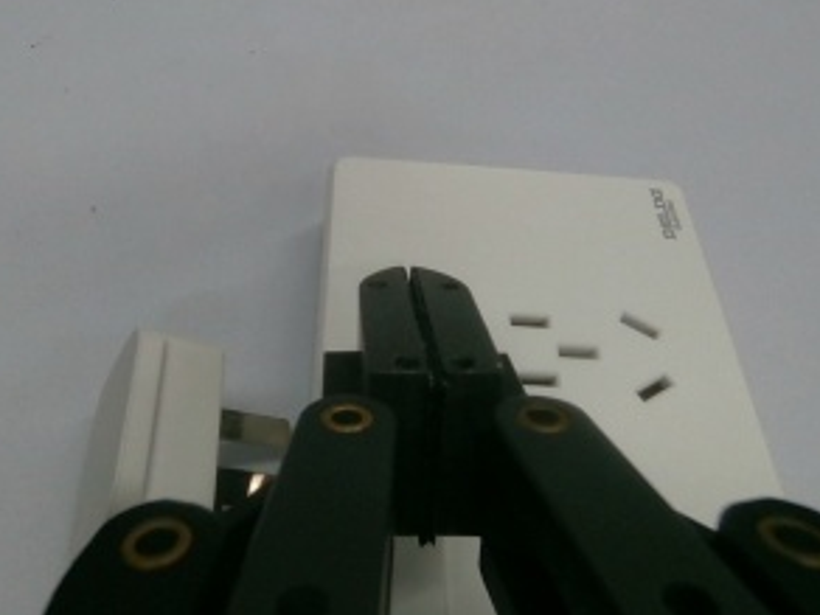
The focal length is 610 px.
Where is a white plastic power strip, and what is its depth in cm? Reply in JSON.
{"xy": [571, 248], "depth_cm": 13.5}
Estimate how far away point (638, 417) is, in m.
0.12
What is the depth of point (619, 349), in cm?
12.2
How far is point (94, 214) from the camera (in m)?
0.16
